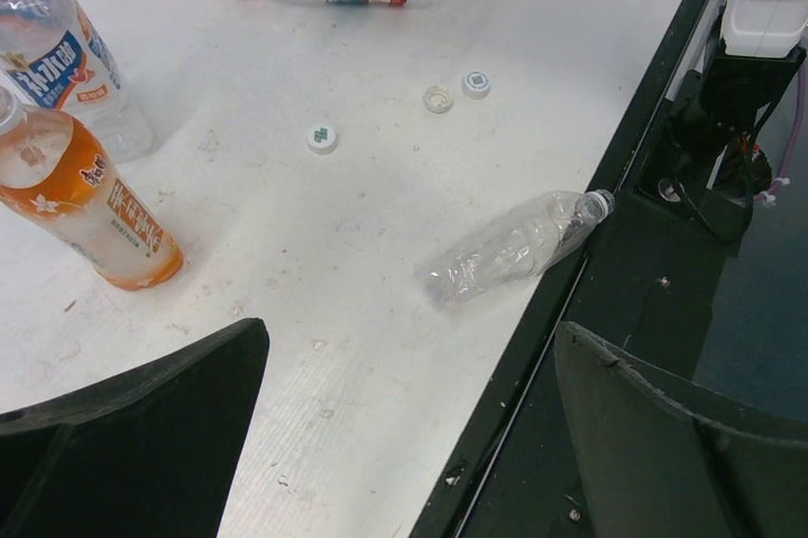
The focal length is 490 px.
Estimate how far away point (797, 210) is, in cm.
53.6
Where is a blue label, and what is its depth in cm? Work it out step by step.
Position in the image: (46, 81)
Edge pixels: (42, 56), (68, 95)
Apparent size = √((68 - 42)² + (95 - 56)²) = 47 px
Physical size ≈ 3.2 cm
Depth = focal length · physical size / apparent size = 490 · 3.2 / 47 = 33.4 cm
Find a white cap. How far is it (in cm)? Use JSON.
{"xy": [321, 137], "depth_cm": 48.9}
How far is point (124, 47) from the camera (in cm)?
50.7
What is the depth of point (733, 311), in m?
0.482
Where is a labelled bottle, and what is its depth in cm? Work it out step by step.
Position in the image: (37, 159)
Edge pixels: (30, 220), (93, 136)
Apparent size = √((93 - 30)² + (220 - 136)²) = 105 px
Physical size ≈ 6.1 cm
Depth = focal length · physical size / apparent size = 490 · 6.1 / 105 = 28.5 cm
